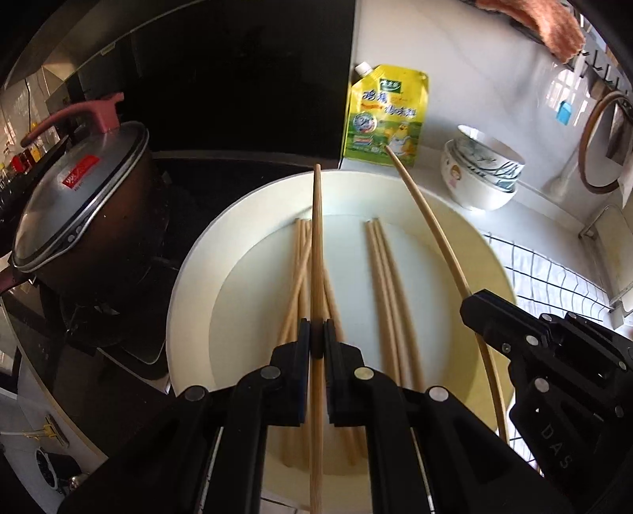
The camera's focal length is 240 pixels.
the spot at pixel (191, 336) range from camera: 16.5 cm
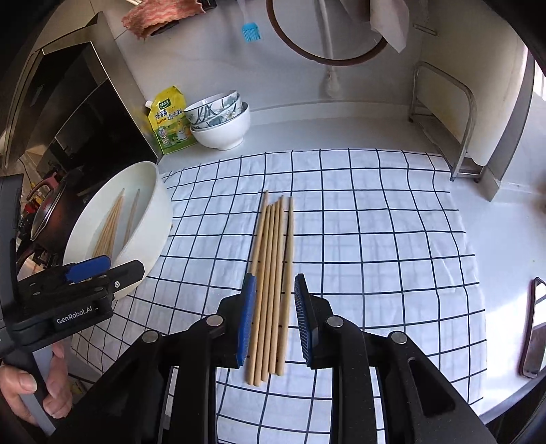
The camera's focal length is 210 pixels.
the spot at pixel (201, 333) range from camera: 6.9 cm
